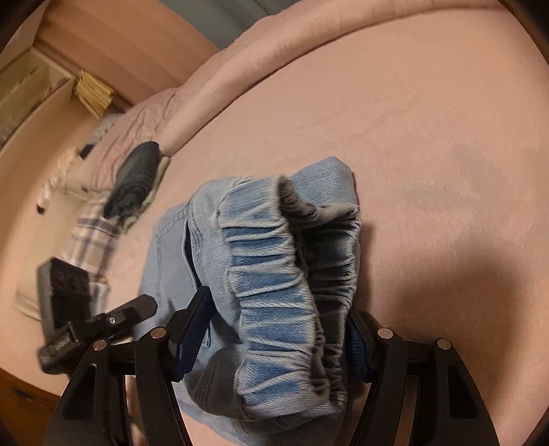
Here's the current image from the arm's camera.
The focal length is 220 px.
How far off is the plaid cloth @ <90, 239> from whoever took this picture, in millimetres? 547
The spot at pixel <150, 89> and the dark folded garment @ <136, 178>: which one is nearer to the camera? dark folded garment @ <136, 178>
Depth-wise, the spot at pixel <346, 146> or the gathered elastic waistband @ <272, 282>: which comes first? gathered elastic waistband @ <272, 282>
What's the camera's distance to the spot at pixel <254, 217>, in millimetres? 82
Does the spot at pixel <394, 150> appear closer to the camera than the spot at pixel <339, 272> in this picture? nope
